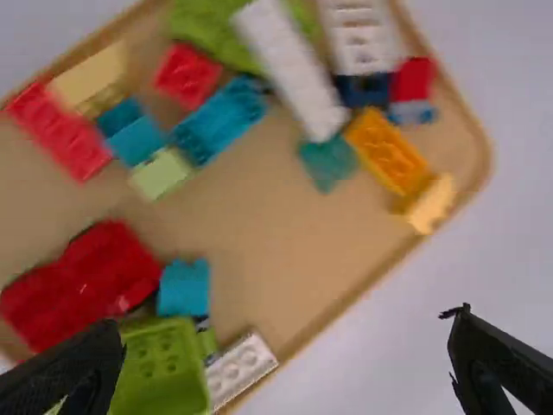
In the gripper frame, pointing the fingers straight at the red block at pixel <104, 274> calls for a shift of 4.6 inches left and 2.4 inches down.
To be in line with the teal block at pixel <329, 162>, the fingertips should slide 1.3 inches right.
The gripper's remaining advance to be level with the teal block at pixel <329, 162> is 6.9 inches.
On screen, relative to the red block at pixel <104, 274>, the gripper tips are lower.
